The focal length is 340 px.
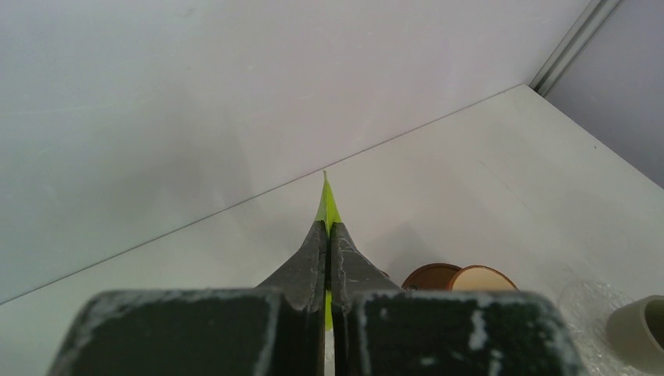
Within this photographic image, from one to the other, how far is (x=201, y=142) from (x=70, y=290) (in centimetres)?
18.7

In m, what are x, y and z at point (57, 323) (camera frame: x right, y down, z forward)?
(-0.238, 0.116, 0.288)

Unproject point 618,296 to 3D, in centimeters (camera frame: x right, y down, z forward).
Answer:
(32.1, 12.1, 37.6)

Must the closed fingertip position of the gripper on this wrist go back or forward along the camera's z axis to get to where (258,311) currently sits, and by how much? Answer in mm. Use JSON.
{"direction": "back", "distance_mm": 116}

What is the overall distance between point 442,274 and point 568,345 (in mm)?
320

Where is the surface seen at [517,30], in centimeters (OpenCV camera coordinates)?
(23.9, -20.7, 43.5)

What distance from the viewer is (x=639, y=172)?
1.642 ft

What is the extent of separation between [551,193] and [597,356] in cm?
20.1

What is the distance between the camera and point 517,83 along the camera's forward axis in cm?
57.6

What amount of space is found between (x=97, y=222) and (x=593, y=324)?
0.492 m

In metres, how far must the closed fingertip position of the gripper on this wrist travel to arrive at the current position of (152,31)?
0.155

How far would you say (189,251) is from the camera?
1.112 feet

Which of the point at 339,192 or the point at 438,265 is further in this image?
the point at 339,192

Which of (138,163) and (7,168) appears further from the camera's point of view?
(138,163)

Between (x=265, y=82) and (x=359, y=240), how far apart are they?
194 millimetres

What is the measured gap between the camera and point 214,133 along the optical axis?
0.909ft

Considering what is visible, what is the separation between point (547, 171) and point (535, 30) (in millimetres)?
198

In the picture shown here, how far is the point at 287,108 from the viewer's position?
30.3cm

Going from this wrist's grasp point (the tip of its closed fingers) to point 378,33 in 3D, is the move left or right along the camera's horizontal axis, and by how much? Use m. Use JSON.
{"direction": "right", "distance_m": 0.041}

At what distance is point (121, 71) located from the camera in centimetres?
19.9

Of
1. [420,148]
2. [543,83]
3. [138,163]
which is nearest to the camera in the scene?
[138,163]

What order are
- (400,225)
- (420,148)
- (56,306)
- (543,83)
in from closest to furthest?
1. (56,306)
2. (400,225)
3. (420,148)
4. (543,83)

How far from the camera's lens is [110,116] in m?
0.216

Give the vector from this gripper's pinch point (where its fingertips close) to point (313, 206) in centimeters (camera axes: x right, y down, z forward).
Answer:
(-2.2, 0.2, 23.8)

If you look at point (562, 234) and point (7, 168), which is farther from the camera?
point (562, 234)

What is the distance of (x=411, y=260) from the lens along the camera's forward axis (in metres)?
0.367

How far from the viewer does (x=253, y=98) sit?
0.272m
